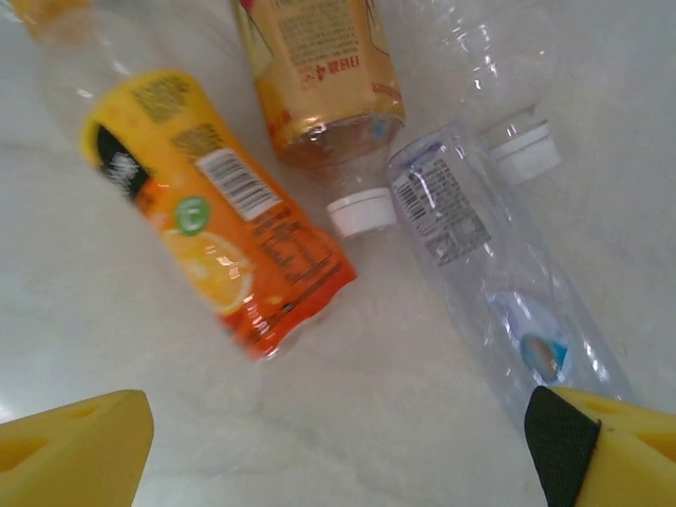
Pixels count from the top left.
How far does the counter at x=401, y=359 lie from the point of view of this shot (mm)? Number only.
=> 224
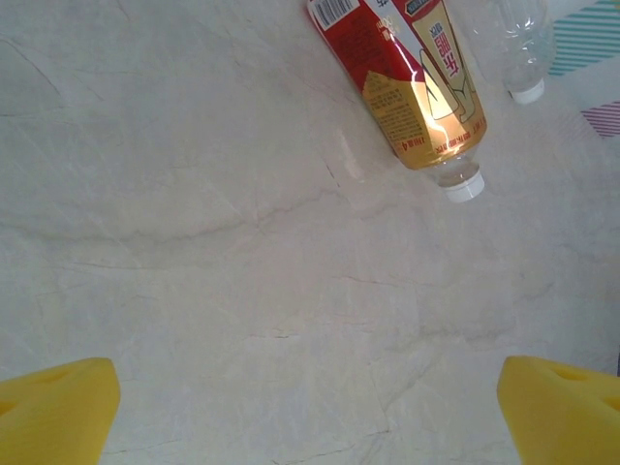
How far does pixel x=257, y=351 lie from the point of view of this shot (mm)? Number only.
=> 230
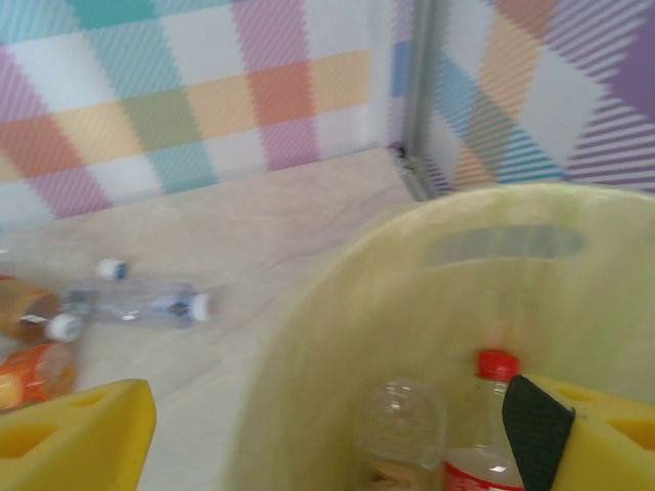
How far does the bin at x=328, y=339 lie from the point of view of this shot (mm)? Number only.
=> 191
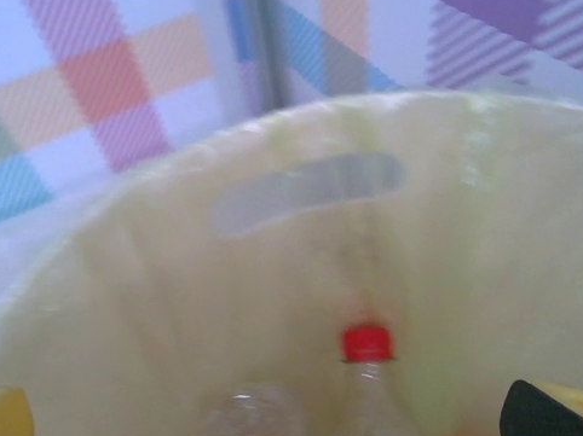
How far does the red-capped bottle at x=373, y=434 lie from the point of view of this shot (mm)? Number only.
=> 272
